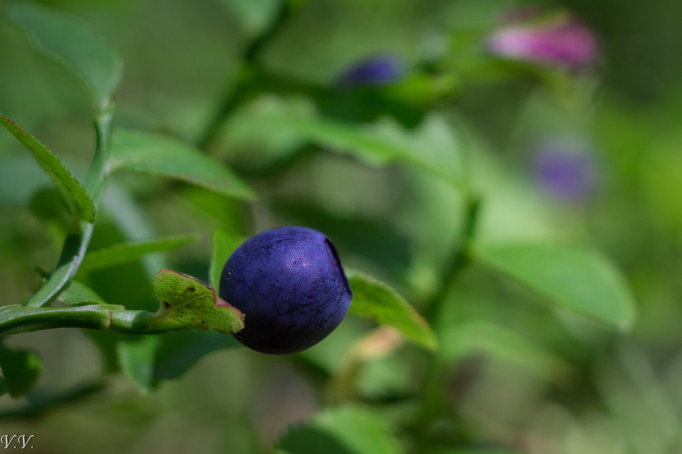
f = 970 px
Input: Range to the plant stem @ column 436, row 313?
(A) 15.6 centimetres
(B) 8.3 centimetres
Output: (B)
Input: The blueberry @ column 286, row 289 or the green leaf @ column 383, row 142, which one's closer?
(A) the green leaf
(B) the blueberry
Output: (B)
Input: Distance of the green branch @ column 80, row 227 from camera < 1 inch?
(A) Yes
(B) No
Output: (B)
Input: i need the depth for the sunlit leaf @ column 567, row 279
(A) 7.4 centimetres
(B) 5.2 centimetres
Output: (A)
